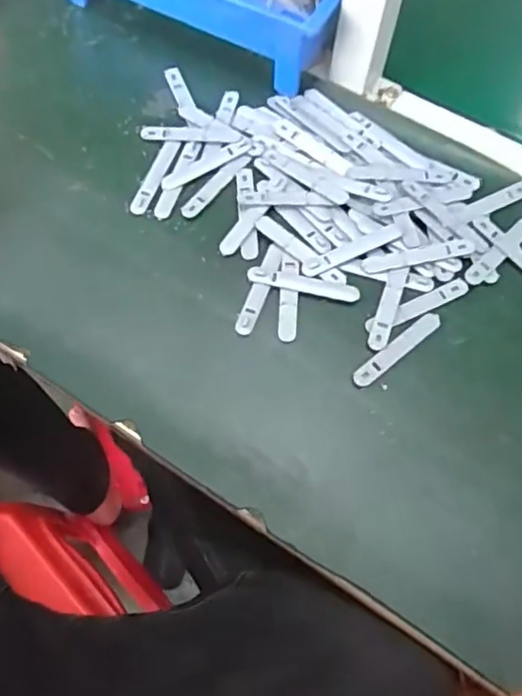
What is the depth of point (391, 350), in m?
0.495
